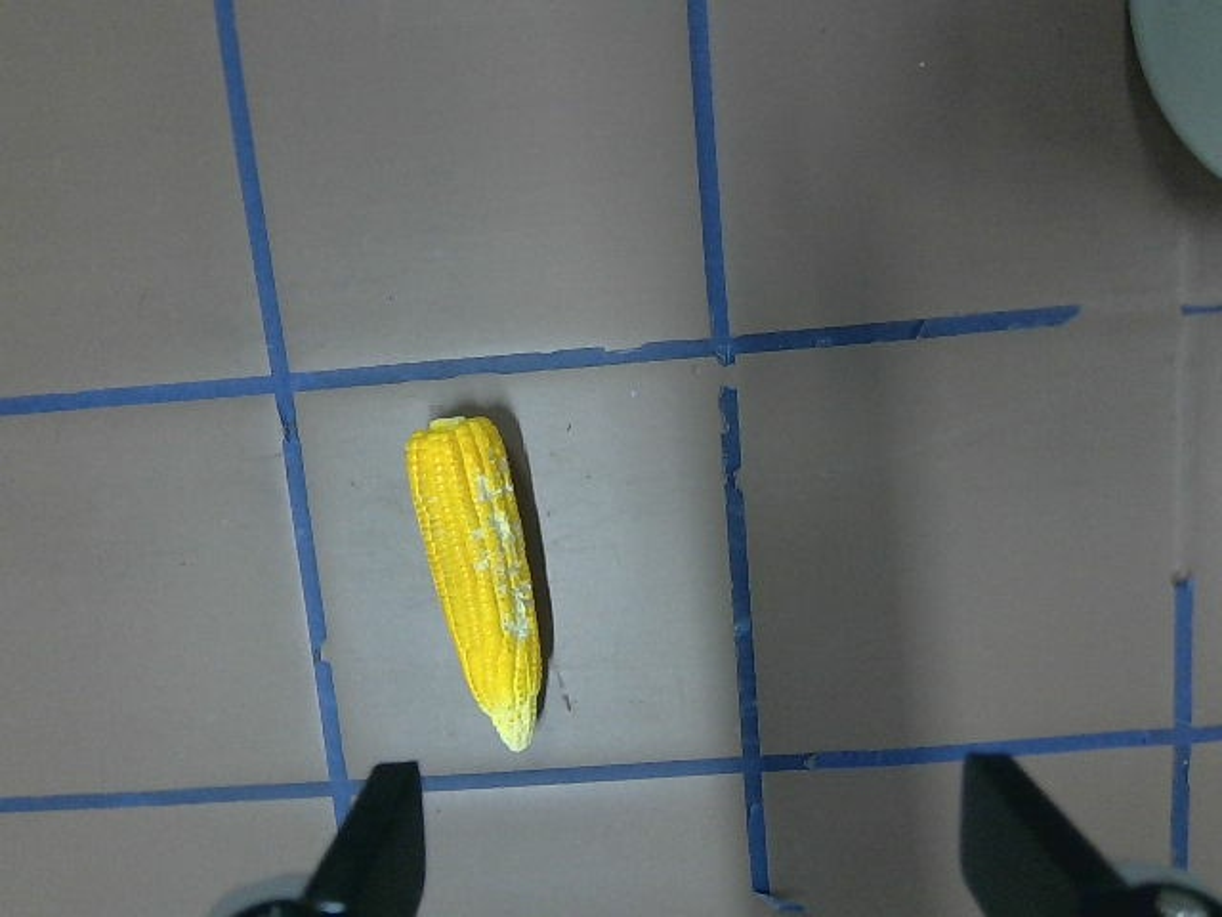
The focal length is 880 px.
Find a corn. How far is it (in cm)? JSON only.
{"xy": [464, 501], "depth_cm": 43.7}
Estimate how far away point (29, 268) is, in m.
0.47
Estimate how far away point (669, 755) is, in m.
0.51
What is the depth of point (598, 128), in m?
0.45
